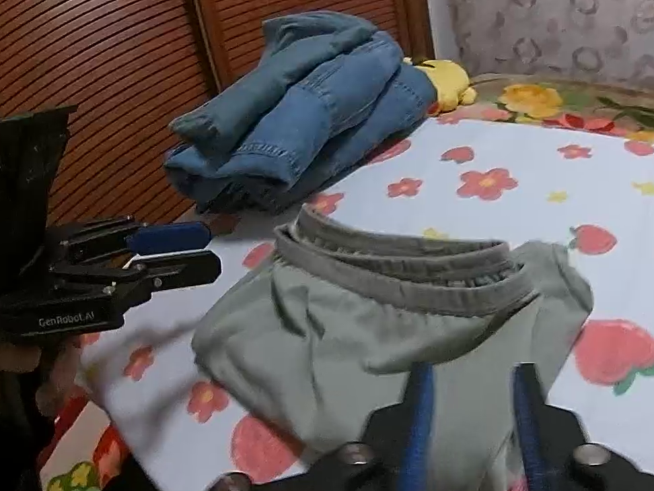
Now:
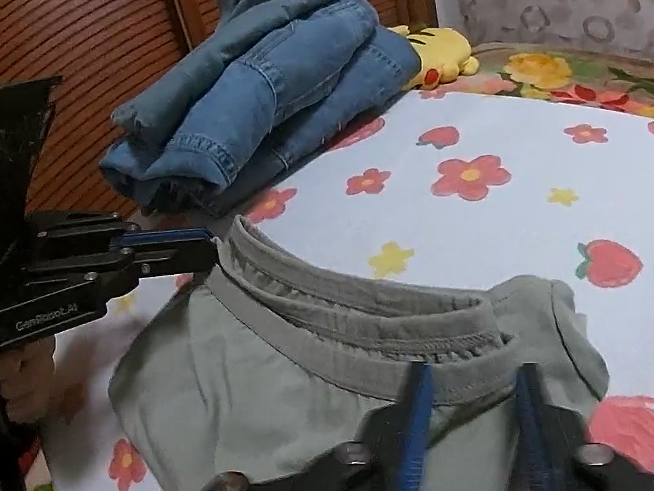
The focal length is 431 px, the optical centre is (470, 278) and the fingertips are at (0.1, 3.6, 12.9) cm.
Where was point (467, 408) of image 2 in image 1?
[501, 314]
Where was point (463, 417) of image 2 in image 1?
[499, 321]
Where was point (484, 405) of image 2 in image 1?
[512, 310]
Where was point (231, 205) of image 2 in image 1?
[288, 204]
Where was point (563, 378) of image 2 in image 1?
[562, 298]
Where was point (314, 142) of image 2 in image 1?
[356, 156]
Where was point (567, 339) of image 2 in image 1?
[565, 271]
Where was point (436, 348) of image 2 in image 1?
[474, 274]
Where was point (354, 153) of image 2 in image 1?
[390, 166]
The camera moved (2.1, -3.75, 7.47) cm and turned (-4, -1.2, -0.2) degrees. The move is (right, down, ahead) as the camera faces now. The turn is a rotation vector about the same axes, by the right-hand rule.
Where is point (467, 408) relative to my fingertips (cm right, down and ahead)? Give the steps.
In image 1: (501, 314)
Lens distortion: small
Without the rotation = (501, 314) rotated by (4, 1.2, 0.2) degrees = (510, 284)
Shift in y = 284 - 408 = -124 px
Pixels from centre = 284 - 278 = 6 px
Depth = (focal length · move down - pixels from centre · move ahead) / shift = (431 · (-3.75) - 6 · 7.47) / (-124) = (-1616.25 - 44.82) / (-124) = -1661.07 / (-124) = 13.4 cm
Right of the camera ≈ -0.1 cm
Down from the camera ≈ 4.2 cm
From the fingertips = (right, down, depth) - fingertips = (-0.1, 4.2, 13.4) - (0.1, 3.6, 12.9) = (-0.2, 0.6, 0.5) cm
Is that point where the fingertips would close? yes
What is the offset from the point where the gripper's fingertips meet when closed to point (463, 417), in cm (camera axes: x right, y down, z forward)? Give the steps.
In image 1: (499, 321)
Lens distortion: small
Without the rotation = (499, 321) rotated by (4, 1.2, 0.2) degrees = (508, 291)
Shift in y = 291 - 417 = -126 px
Pixels from centre = 291 - 278 = 13 px
Depth = (focal length · move down - pixels from centre · move ahead) / shift = (431 · (-3.75) - 13 · 7.47) / (-126) = (-1616.25 - 97.11) / (-126) = -1713.36 / (-126) = 13.6 cm
Right of the camera ≈ -0.2 cm
Down from the camera ≈ 4.6 cm
From the fingertips = (right, down, depth) - fingertips = (-0.2, 4.6, 13.6) - (0.1, 3.6, 12.9) = (-0.3, 1.0, 0.7) cm
Is that point where the fingertips would close? maybe
